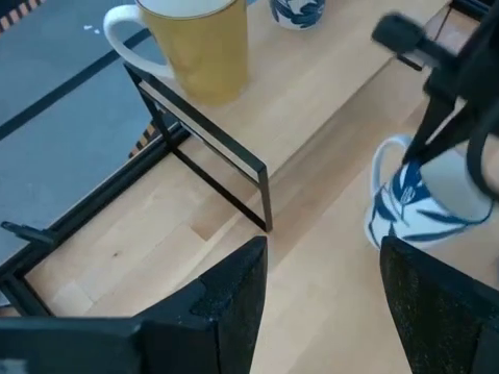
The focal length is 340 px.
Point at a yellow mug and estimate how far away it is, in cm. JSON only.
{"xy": [197, 26], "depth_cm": 28.5}
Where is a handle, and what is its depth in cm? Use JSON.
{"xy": [125, 14], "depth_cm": 29.6}
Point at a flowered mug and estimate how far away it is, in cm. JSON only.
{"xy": [430, 203], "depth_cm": 29.3}
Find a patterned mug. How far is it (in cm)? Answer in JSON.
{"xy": [290, 16], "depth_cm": 41.8}
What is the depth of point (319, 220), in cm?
48.0
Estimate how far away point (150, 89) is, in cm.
36.4
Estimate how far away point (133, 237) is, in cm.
46.6
